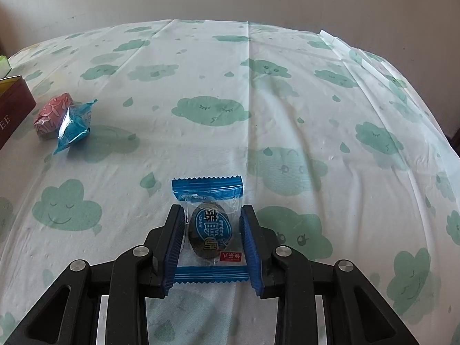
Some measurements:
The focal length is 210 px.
Operator: If the camera were level and pointing due south, would the blue packet at 74,128 be toward the east or west?
1) east
2) west
Robot: 1
Operator: Two claims: the pink snack at 49,119 is to the left of the dark round snack at 210,229, or the pink snack at 49,119 is to the right of the dark round snack at 210,229, from the camera's view. Which direction appears in the false claim: right or left?
1) right
2) left
Robot: 1
Operator: If the pink snack at 49,119 were perfectly sharp in this shot, would any blur on the dark round snack at 210,229 come from it being behind the focus or in front of the focus?
1) in front of the focus
2) behind the focus
Robot: 1
Operator: Considering only the dark round snack at 210,229 and the blue packet at 74,128, is the dark round snack at 210,229 in the background or the foreground?
1) the background
2) the foreground
Robot: 2
Operator: To put a marker next to the pink snack at 49,119 on the side nearest the dark round snack at 210,229, should it go on the right or left of the pink snack at 49,119 in the photo?
1) left
2) right
Robot: 2
